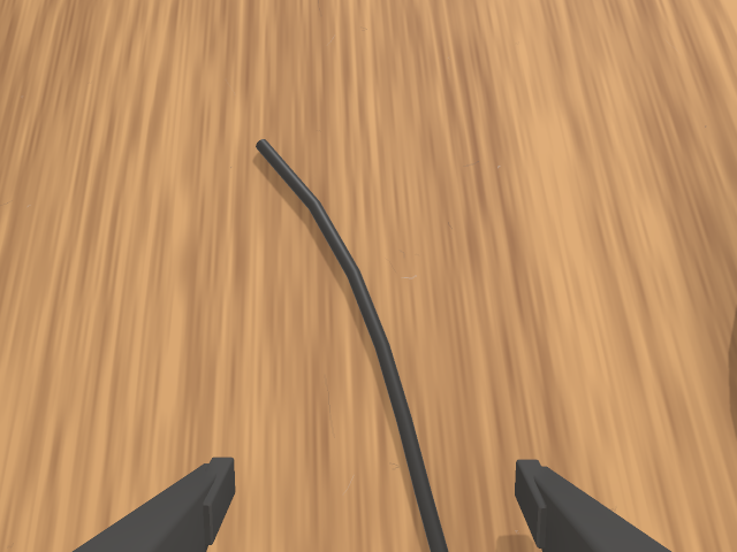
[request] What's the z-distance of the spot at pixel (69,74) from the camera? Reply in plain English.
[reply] It's roughly 23.4 centimetres from the lens.
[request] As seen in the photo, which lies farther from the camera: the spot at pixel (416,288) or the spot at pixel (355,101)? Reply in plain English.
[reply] The spot at pixel (355,101) is further.
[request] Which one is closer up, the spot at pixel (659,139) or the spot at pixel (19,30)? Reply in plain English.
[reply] The spot at pixel (659,139), by the look of it.
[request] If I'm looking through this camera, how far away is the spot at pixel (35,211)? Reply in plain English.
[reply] About 20.9 centimetres from the camera.
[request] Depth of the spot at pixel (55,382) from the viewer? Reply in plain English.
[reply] Close to 18.3 centimetres.
